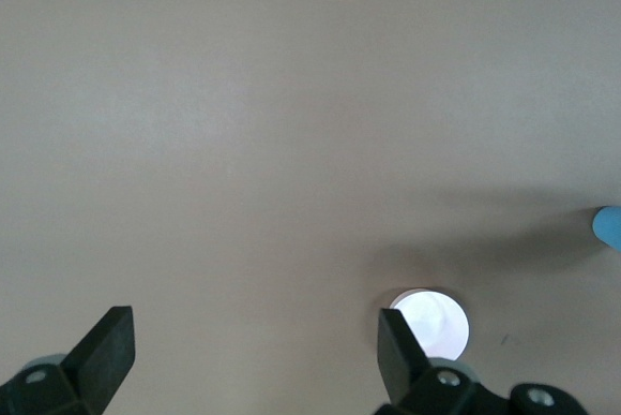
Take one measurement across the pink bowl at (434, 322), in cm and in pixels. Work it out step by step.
Real span ≈ 12.0 cm
Edges: (412, 289), (461, 353)
Apparent span = √((461 − 412)² + (353 − 289)²) = 81 px
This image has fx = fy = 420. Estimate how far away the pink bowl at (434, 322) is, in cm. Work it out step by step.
Depth = focal length × real span ÷ apparent span = 420 × 12.0 ÷ 81 = 62.2 cm
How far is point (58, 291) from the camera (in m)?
0.67
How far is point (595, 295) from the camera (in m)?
0.62
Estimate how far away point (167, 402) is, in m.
0.67
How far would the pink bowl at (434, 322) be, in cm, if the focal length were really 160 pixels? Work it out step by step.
Depth = focal length × real span ÷ apparent span = 160 × 12.0 ÷ 81 = 23.7 cm
